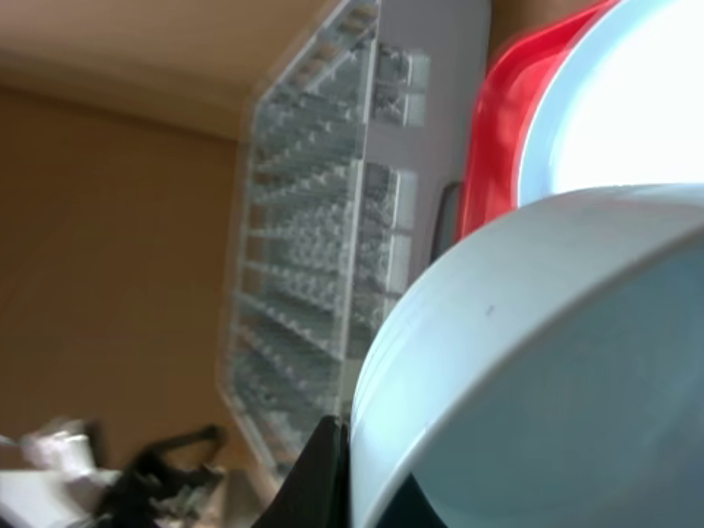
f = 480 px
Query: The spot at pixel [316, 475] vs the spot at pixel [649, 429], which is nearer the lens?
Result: the spot at pixel [316, 475]
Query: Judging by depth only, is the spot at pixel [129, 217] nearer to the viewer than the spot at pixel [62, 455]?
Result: nope
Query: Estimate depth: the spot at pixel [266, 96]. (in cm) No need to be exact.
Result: 74 centimeters
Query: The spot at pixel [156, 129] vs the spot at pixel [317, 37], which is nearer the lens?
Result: the spot at pixel [317, 37]
